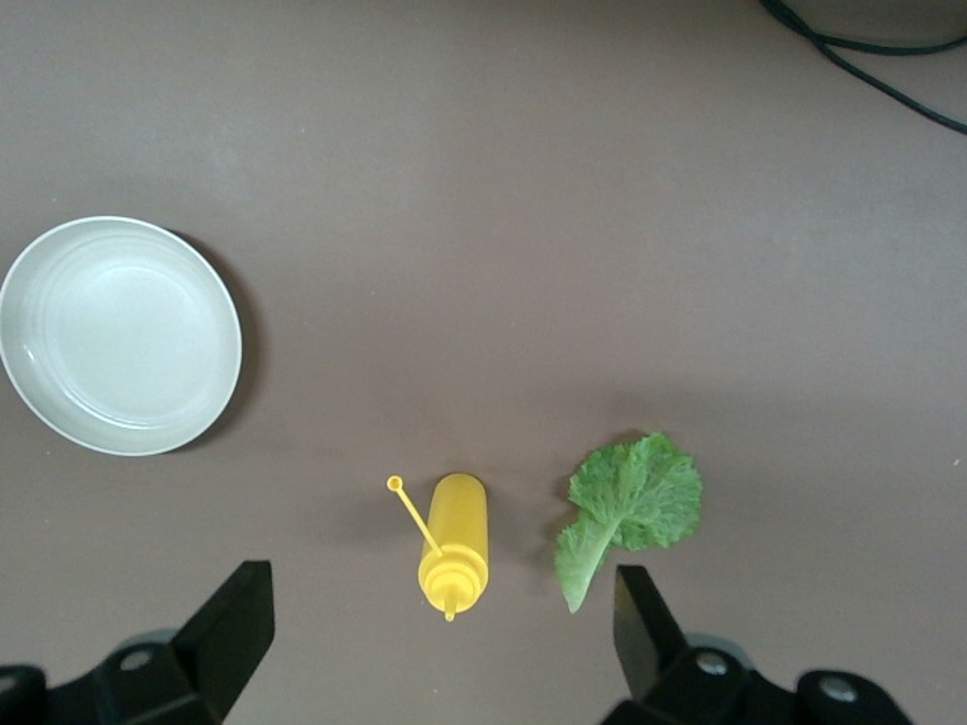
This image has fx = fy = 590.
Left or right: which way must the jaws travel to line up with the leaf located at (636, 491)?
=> right
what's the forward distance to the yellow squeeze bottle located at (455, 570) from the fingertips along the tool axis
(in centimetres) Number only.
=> 20.8
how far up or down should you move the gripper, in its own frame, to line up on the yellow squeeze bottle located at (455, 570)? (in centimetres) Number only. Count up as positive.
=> -9.9
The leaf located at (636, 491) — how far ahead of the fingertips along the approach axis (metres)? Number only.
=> 0.334
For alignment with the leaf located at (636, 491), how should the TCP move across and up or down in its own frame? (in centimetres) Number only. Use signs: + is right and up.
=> (14.4, -9.0)
